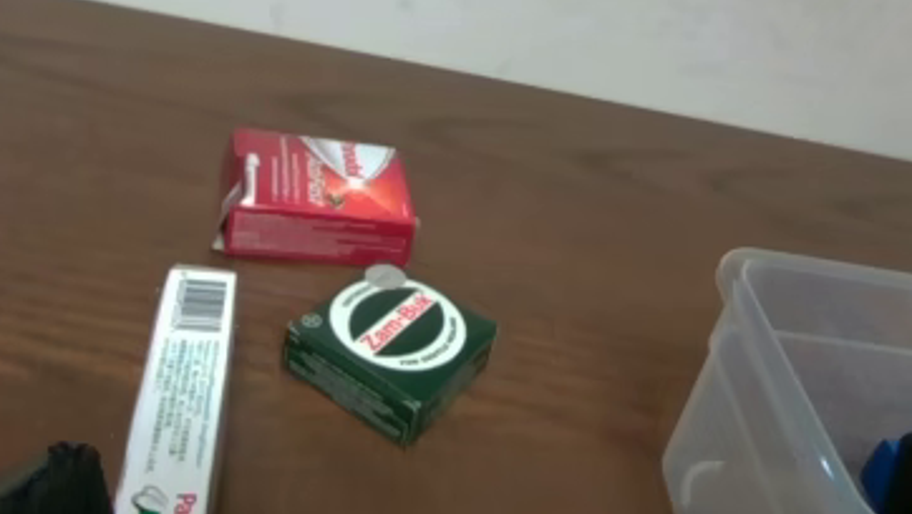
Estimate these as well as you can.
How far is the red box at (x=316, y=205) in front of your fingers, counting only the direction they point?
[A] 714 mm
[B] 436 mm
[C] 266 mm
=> [C] 266 mm
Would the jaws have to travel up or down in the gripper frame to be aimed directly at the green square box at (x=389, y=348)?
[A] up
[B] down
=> [B] down
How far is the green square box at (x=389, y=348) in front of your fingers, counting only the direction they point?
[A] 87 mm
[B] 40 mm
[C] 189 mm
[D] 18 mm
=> [C] 189 mm
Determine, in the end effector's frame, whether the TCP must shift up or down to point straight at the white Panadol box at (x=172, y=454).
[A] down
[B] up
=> [A] down
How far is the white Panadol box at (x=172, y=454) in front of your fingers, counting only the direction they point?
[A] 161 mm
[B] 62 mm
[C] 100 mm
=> [C] 100 mm
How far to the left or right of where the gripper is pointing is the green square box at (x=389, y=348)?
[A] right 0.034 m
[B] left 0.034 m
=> [B] left 0.034 m
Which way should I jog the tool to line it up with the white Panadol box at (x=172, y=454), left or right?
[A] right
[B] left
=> [B] left
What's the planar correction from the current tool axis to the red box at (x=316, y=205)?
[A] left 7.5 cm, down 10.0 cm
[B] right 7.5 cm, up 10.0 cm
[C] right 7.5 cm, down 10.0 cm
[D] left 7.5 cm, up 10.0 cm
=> [A] left 7.5 cm, down 10.0 cm
